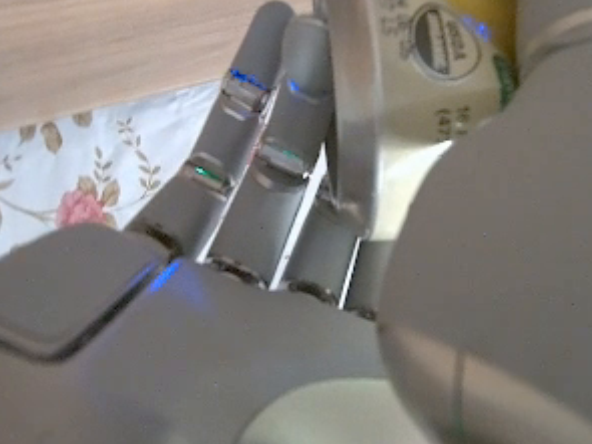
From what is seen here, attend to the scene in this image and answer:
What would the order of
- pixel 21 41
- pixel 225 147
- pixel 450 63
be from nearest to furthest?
1. pixel 450 63
2. pixel 225 147
3. pixel 21 41

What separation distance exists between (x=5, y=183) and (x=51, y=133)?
6.1 centimetres

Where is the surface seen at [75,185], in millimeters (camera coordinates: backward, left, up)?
(-441, 210, 34)

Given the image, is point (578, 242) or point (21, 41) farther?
point (21, 41)

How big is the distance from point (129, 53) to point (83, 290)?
10.73 inches

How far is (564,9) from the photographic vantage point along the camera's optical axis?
0.07m

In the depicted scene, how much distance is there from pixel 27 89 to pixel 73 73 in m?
0.04

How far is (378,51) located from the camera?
82 mm

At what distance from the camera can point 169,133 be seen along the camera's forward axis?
1.442 ft

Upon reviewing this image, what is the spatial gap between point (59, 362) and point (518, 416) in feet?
0.18

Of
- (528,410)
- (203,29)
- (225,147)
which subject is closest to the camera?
(528,410)

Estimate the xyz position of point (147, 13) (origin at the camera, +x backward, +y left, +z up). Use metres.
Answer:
(-0.252, 0.083, 0.110)

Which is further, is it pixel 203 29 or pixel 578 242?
pixel 203 29

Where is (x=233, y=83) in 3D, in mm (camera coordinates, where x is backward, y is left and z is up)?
(-124, 17, 36)

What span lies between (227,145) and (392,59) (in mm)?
54

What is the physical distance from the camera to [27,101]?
0.34 m

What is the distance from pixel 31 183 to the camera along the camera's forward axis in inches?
17.33

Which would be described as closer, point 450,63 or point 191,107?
point 450,63

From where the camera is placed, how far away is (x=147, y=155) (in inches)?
17.36

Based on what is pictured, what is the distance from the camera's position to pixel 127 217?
0.45 meters

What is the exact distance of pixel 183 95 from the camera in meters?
0.44

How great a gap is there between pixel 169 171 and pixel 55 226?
0.12 metres

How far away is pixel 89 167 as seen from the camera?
440 mm
